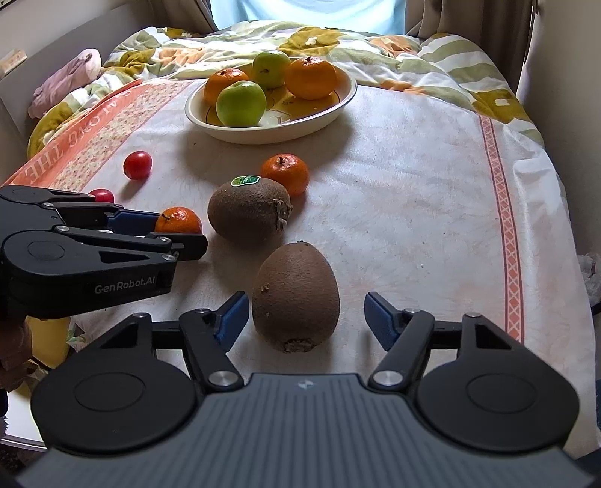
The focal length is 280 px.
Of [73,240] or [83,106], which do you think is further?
[83,106]

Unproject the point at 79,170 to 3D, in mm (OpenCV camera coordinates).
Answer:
(-316, -84, 293)

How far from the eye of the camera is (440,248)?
19.1 centimetres

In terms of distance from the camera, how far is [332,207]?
0.22 m

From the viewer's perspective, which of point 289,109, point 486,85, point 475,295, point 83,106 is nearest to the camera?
point 475,295

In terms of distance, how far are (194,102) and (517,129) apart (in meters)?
0.71

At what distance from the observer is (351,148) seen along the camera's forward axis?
0.864ft

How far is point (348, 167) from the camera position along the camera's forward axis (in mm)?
246

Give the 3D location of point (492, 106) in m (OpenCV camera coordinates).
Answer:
(0.552, -0.364, 0.622)

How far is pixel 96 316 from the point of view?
6.54 inches

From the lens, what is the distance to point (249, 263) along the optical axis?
7.62 inches

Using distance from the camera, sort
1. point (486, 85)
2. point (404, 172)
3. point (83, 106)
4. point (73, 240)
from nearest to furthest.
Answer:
1. point (73, 240)
2. point (404, 172)
3. point (486, 85)
4. point (83, 106)

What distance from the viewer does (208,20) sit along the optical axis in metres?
1.25

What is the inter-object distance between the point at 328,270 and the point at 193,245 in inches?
3.62

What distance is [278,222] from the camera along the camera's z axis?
179 millimetres

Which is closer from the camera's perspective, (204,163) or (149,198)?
(149,198)

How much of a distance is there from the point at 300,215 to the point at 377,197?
65mm

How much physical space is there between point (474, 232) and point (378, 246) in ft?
0.28

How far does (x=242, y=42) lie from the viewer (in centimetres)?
99.2

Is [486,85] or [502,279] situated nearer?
[502,279]

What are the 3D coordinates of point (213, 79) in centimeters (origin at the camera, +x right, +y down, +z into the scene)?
(-10.8, -18.2, 28.9)

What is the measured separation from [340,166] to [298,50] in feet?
2.83

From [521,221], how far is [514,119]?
569 mm
